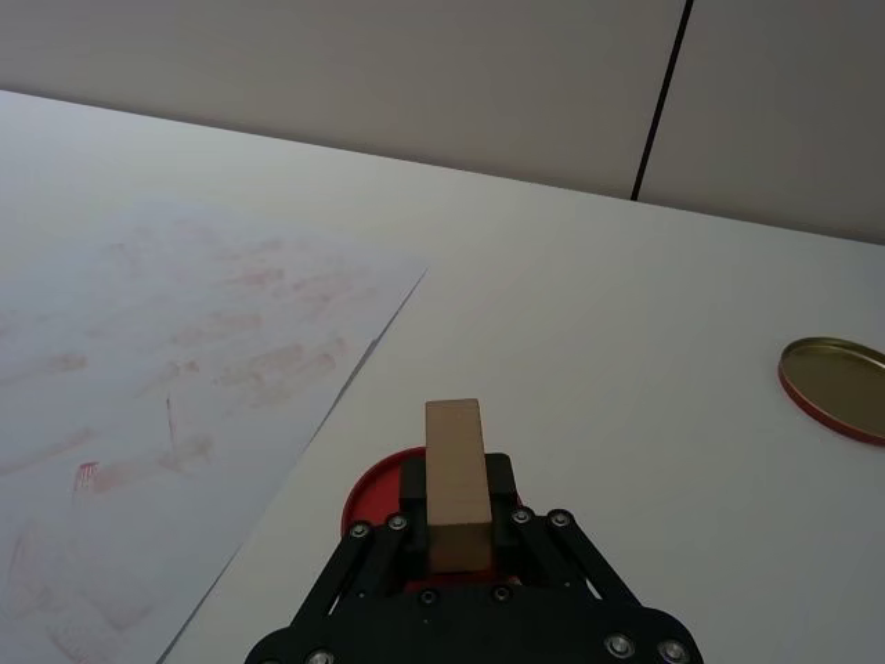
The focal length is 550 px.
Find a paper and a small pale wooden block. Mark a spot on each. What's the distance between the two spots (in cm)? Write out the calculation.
Paper: pixel (180, 353), depth ≈ 26.6 cm
Small pale wooden block: pixel (459, 508), depth ≈ 15.2 cm
Gap across the image ≈ 13.8 cm
Depth gap = 26.6 - 15.2 = 11.4 cm
Straight-line distance = √(gap across the image² + depth gap²) = √(13.8² + 11.4²) = 17.9 cm
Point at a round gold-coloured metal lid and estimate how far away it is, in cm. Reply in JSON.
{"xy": [834, 376], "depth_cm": 26.9}
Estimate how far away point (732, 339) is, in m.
0.294
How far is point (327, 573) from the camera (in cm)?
12.9
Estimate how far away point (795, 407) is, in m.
0.258
